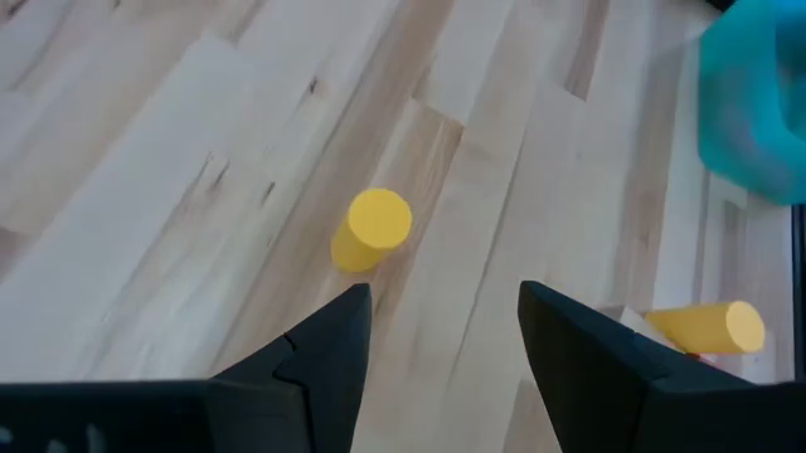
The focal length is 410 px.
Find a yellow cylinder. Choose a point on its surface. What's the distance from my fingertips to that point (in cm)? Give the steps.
Where the fingertips would meet: pixel (444, 301), depth ~ 11.0 cm
Yellow cylinder: pixel (375, 224), depth ~ 18.3 cm
Forward = object depth - fingertip depth = 18.3 - 11.0 = 7.3 cm
Right of the fingertips ~ -2.4 cm
Down from the fingertips ~ -2.2 cm
Straight-line distance = sqrt(forward**2 + right**2 + down**2) = sqrt(7.3**2 + (-2.4)**2 + (-2.2)**2) = 8.0 cm
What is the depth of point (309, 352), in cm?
6.8
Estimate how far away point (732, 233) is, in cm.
34.2
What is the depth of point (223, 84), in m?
0.242
